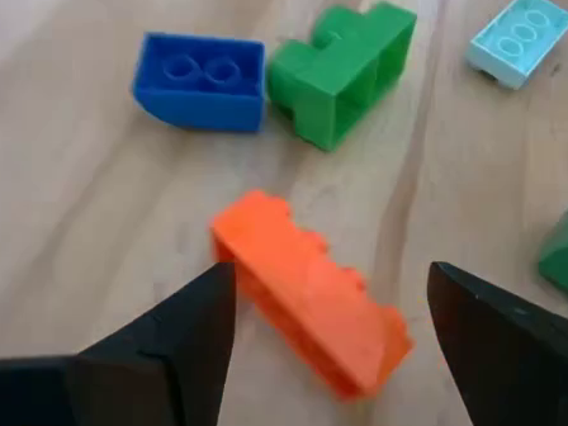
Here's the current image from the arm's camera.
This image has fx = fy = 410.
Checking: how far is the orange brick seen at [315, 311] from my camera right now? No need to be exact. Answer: Approx. 4 inches
